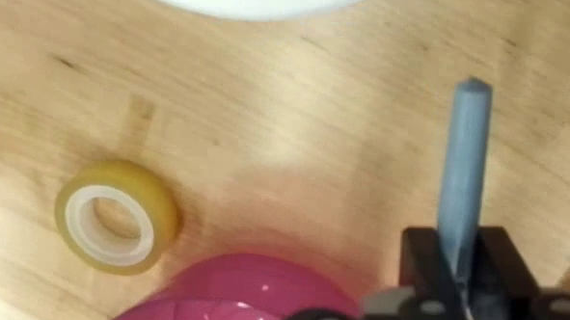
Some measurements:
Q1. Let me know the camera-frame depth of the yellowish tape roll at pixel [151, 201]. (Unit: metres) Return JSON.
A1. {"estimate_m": 0.265}

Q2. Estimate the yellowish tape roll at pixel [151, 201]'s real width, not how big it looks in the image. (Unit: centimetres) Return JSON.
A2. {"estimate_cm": 4.4}

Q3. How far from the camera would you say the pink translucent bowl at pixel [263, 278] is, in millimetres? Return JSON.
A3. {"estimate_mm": 256}

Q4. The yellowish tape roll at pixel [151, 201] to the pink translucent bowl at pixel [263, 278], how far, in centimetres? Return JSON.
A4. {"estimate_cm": 5.2}

